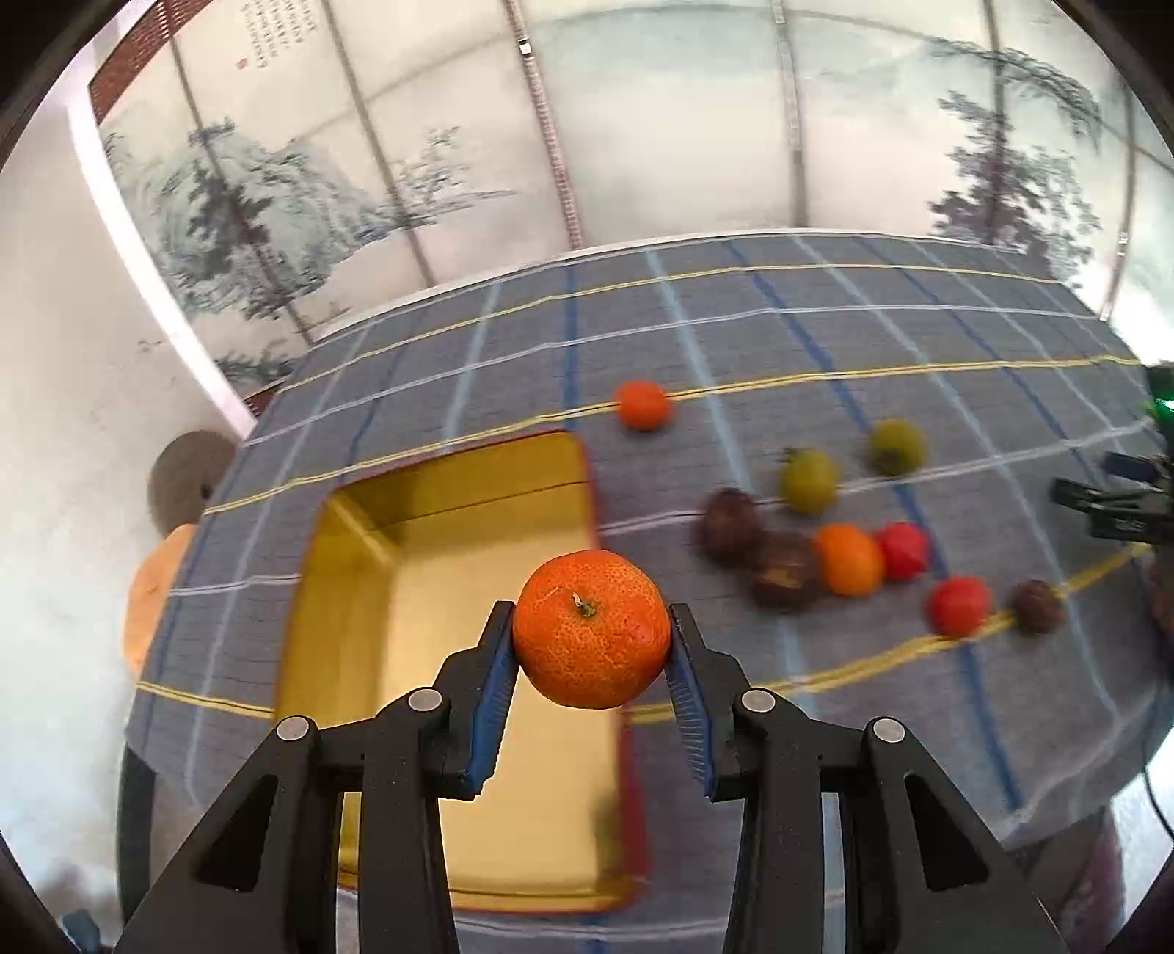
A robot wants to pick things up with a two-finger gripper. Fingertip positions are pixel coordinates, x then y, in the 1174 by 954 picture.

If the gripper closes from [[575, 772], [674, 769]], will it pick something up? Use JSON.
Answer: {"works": true}

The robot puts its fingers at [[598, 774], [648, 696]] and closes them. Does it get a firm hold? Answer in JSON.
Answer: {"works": false, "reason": "slips"}

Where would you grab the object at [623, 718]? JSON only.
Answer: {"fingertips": [[594, 762], [656, 758]]}

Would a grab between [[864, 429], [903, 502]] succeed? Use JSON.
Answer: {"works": true}

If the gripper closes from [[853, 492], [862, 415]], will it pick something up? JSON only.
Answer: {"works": false, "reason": "slips"}

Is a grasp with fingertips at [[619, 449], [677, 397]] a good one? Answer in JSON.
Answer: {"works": true}

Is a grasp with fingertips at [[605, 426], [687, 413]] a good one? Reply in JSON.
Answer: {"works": true}

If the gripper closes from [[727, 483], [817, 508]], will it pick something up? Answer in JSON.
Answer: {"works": false, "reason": "finger_hits_object"}

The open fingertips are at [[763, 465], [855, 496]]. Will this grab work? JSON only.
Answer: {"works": true}

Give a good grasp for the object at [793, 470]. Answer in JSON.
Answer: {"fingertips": [[759, 486], [849, 510]]}

